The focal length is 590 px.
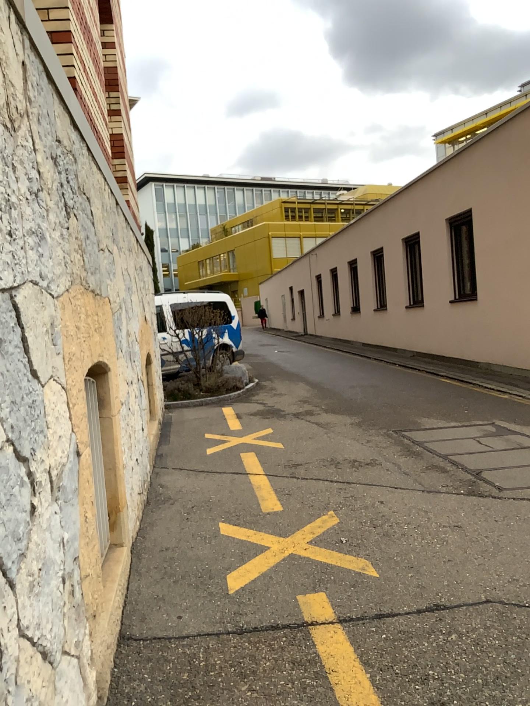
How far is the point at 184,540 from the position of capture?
3.67 m

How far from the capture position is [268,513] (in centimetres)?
411

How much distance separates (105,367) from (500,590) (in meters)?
2.27

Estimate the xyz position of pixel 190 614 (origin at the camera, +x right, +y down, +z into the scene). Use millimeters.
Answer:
(-348, 1281, 2797)

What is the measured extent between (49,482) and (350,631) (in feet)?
5.16

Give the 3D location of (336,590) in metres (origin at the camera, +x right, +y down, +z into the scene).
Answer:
(0.37, 1.23, 2.95)

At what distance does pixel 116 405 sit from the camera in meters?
3.28

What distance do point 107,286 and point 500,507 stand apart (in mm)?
2938

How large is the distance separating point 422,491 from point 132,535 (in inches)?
83.7

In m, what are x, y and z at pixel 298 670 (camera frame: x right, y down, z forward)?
(0.14, 1.29, 2.33)

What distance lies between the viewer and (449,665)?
2332 mm

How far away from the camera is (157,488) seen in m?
4.74

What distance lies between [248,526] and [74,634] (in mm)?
2133

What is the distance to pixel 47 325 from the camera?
68.8 inches

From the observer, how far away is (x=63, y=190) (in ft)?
7.41

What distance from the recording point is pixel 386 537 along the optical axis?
11.7 feet

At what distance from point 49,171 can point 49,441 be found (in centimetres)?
94

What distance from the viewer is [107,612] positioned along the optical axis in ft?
7.33
